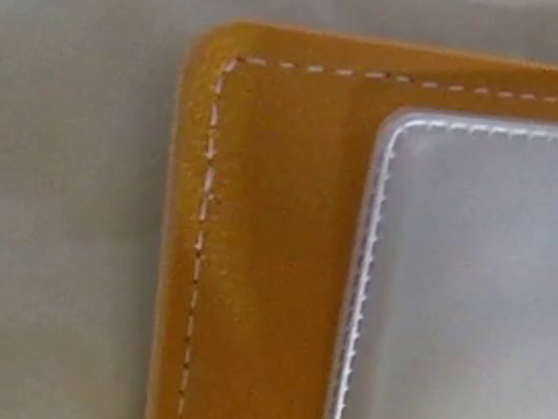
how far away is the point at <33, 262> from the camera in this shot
0.079 m.
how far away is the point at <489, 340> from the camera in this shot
0.093 m.
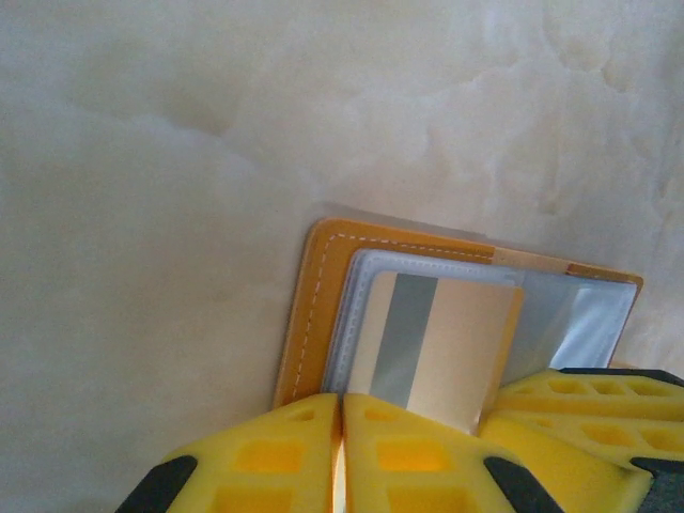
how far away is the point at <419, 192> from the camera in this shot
0.098 m.
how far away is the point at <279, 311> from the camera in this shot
0.086 m.
